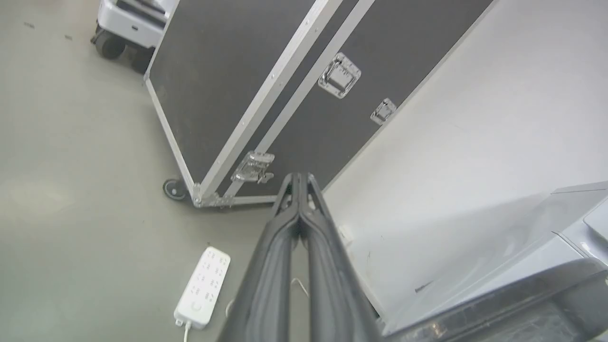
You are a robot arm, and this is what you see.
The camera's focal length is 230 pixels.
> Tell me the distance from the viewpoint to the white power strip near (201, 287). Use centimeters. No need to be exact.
The camera is separated from the white power strip near (201, 287) by 70 cm.
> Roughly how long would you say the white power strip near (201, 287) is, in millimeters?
The longest side of the white power strip near (201, 287) is approximately 256 mm.
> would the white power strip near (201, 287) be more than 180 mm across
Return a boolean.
false
